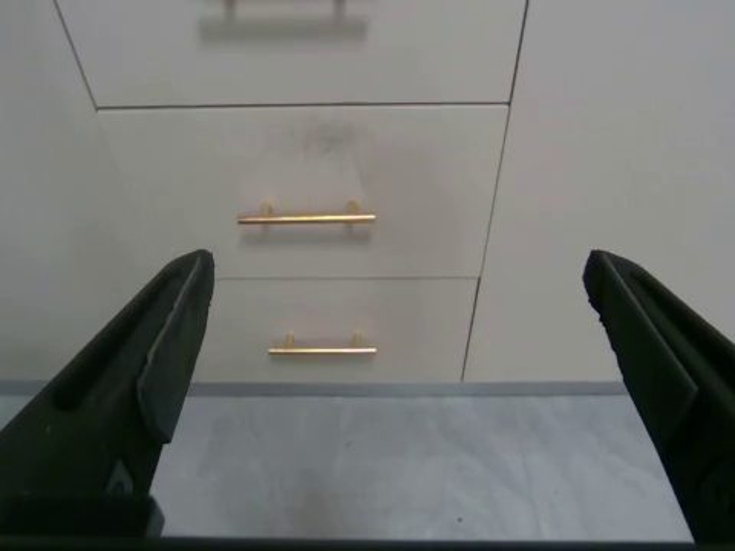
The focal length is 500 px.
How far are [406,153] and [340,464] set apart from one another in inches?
19.03

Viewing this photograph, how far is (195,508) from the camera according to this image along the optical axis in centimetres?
71.7

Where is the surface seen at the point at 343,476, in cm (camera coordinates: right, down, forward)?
(-3.6, 30.0, 74.2)

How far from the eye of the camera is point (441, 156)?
52.5cm

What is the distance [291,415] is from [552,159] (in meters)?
0.554

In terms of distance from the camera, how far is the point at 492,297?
0.672 m

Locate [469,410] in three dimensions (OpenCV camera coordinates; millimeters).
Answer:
(166, 221, 817)

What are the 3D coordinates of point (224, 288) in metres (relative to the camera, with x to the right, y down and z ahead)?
(-0.189, 0.017, 0.656)

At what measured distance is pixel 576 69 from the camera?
46.3 cm

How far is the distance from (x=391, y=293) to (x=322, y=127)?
0.818 ft

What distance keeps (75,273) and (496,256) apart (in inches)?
21.19

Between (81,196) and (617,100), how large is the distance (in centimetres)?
57.6

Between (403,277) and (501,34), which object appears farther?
(403,277)

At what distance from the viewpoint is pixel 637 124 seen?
0.502 m

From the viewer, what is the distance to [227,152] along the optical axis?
51.8cm

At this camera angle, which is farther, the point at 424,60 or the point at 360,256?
the point at 360,256

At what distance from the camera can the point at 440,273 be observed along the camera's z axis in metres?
0.640

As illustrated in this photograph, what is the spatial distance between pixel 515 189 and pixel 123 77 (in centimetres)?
41.3

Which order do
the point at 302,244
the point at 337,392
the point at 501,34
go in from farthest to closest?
the point at 337,392
the point at 302,244
the point at 501,34

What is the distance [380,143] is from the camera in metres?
0.512

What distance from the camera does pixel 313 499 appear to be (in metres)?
0.717

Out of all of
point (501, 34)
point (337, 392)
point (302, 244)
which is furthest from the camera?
point (337, 392)

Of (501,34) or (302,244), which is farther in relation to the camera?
(302,244)
